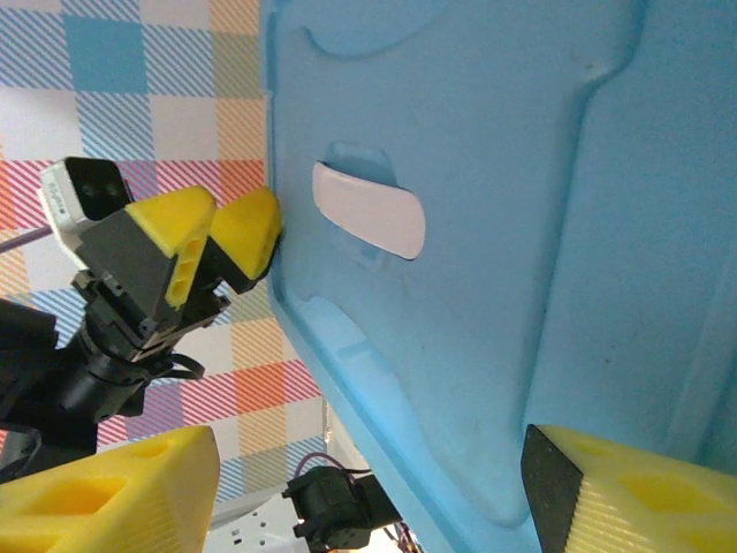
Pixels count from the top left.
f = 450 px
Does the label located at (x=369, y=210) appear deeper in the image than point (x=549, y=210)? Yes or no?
Yes
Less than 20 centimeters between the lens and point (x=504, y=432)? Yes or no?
Yes
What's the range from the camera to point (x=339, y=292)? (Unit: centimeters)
Point (x=339, y=292) sits about 23.4 centimeters away.
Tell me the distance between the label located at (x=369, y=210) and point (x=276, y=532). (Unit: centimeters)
That's roughly 43.3 centimeters.
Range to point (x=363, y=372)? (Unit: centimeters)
I'd say 22.3 centimeters.
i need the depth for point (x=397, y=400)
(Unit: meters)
Its depth is about 0.193 meters.
